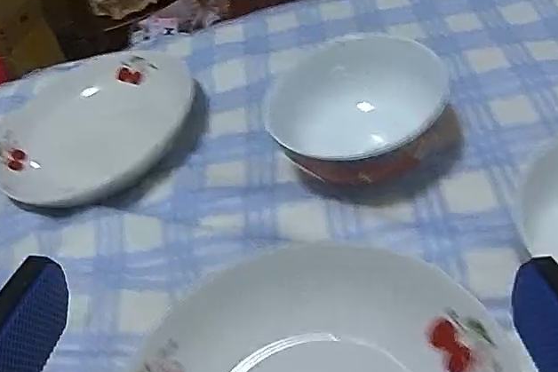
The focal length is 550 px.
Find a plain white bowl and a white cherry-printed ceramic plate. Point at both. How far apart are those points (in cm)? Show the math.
Plain white bowl: at (363, 96), depth ≈ 36.0 cm
White cherry-printed ceramic plate: at (97, 123), depth ≈ 45.2 cm
Offset across the image ≈ 21.6 cm
Depth offset = 45.2 − 36.0 = 9.2 cm
Distance = √(offset across the image² + depth offset²) = √(21.6² + 9.2²) = 23.5 cm
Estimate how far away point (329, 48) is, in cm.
36.6
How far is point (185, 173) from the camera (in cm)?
37.9
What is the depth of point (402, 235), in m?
0.294
